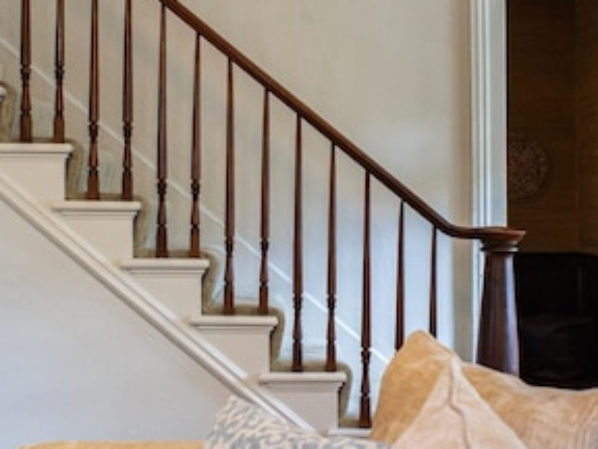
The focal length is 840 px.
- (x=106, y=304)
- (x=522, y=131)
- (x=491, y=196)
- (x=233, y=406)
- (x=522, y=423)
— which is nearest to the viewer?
(x=522, y=423)

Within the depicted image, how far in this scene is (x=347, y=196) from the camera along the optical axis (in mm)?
3740

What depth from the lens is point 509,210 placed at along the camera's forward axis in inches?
239

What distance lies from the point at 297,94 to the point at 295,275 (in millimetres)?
1074

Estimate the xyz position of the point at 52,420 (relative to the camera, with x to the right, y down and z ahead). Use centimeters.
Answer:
(-87, 69, 303)

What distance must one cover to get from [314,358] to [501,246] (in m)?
0.93

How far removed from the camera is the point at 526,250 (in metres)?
6.13

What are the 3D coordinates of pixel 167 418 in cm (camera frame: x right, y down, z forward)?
(-46, 68, 302)

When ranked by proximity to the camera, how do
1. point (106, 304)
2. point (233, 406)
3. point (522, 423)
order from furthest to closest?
point (106, 304) > point (233, 406) > point (522, 423)

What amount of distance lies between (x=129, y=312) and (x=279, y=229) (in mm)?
953

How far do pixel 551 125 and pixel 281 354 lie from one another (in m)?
3.69

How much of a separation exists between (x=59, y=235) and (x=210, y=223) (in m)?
0.93

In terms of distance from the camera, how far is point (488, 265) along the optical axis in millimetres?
2685

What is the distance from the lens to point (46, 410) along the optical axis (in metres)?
3.03

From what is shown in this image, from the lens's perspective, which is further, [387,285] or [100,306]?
[387,285]

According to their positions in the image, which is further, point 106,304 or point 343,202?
point 343,202

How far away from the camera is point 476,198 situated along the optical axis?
370 cm

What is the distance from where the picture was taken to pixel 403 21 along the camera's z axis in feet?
12.2

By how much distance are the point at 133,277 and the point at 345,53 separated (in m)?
1.44

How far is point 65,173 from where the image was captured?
9.94 feet

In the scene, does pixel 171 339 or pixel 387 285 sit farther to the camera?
pixel 387 285

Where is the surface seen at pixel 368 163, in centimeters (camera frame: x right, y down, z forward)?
(25, -22, 297)

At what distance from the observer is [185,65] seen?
3.72 metres
